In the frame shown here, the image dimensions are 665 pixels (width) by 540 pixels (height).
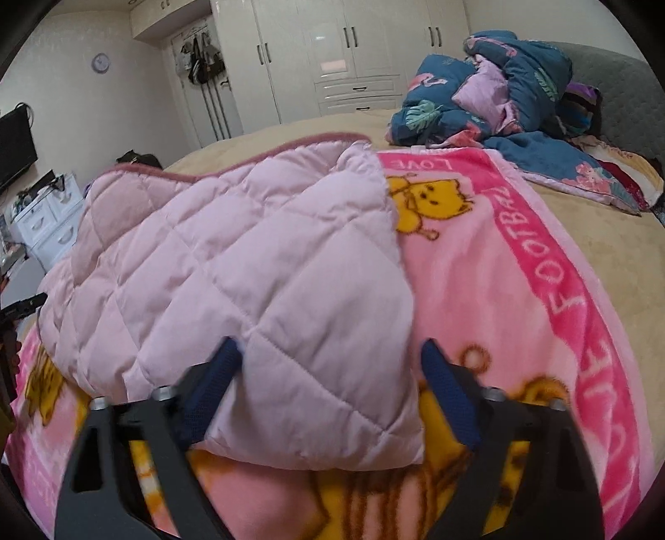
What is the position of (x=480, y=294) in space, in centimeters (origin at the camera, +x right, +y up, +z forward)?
(13.6, -2.2, 20.7)

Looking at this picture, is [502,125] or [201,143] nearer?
[502,125]

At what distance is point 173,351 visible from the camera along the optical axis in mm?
109

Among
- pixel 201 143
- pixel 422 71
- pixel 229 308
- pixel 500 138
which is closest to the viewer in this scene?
pixel 229 308

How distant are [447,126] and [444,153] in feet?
0.345

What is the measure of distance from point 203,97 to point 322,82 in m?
1.554

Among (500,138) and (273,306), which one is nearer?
(273,306)

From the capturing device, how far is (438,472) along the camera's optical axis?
0.112 m

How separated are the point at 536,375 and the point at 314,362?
0.565 ft

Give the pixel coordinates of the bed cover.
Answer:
(615, 233)

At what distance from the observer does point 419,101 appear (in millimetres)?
553

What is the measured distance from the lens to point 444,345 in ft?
0.590

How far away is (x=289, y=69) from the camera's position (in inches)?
71.13

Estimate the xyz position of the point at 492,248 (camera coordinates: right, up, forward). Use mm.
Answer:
(183, 25, 253)

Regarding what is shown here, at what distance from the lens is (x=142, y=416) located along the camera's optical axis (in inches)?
2.06

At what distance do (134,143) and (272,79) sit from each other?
1513 millimetres

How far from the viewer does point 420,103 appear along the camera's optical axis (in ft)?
1.817

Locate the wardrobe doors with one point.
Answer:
[365,52]

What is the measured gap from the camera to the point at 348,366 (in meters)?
0.099
